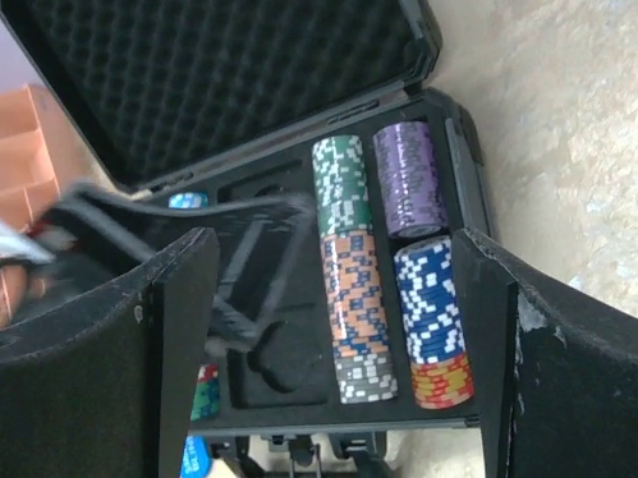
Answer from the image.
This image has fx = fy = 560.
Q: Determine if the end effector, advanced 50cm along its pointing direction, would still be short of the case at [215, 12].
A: No
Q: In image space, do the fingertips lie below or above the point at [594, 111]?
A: Below
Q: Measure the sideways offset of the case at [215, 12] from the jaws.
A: Left 9.3cm
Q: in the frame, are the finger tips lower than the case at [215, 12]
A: Yes
